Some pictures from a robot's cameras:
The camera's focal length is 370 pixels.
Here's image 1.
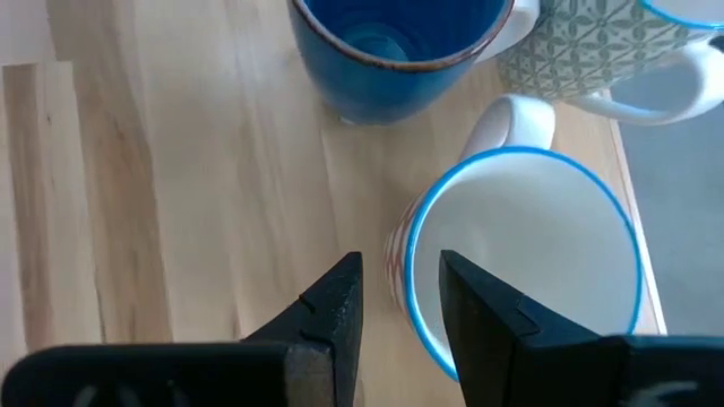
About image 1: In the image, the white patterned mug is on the right.
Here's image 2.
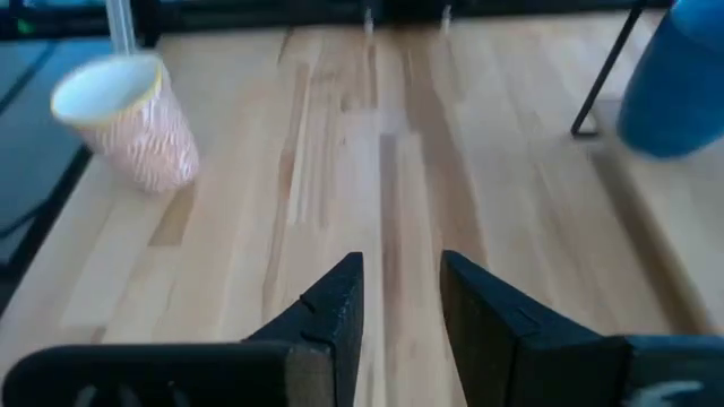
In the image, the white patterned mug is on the left.
